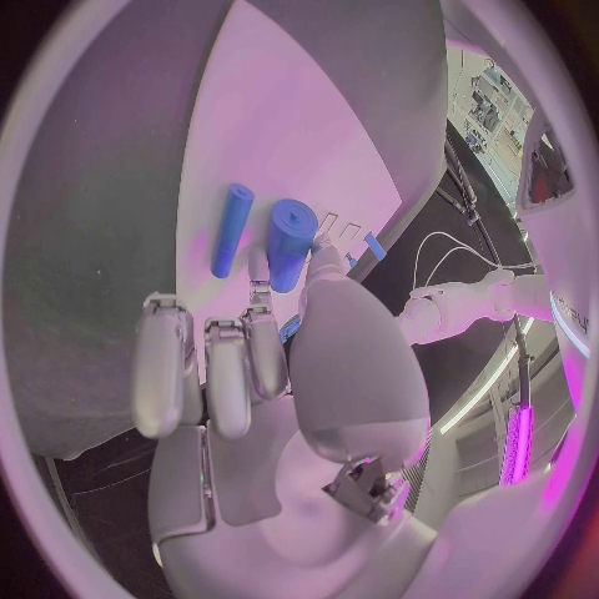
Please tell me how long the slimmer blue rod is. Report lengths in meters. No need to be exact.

0.05 m

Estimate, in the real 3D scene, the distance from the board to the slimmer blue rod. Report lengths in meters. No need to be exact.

0.07 m

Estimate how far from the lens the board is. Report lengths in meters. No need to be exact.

0.07 m

